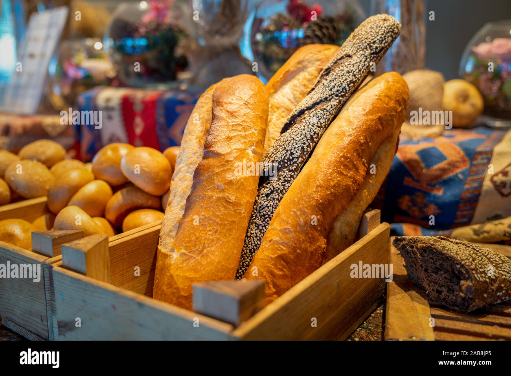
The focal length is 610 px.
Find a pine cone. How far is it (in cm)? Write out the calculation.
Position in the image: (322, 31)
Edges: (302, 38), (342, 25)
Span in the image = √((342 - 302)² + (38 - 25)²) = 42 px
Physical span ≈ 8.3 cm
Distance = focal length × physical span / span in the image = 610 × 8.3 / 42 = 120.5 cm
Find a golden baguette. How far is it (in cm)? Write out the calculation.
Position in the image: (216, 195)
Edges: (180, 305), (253, 76)
Span in the image = √((253 - 180)² + (305 - 76)²) = 240 px
Physical span ≈ 33.4 cm
Distance = focal length × physical span / span in the image = 610 × 33.4 / 240 = 84.9 cm
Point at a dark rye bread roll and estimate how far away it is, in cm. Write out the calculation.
Position in the image: (316, 120)
Edges: (236, 276), (383, 14)
Span in the image = √((383 - 236)² + (276 - 14)²) = 300 px
Physical span ≈ 45.7 cm
Distance = focal length × physical span / span in the image = 610 × 45.7 / 300 = 92.9 cm
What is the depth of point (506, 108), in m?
1.306
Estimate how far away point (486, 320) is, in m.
0.812
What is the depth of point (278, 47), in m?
1.269
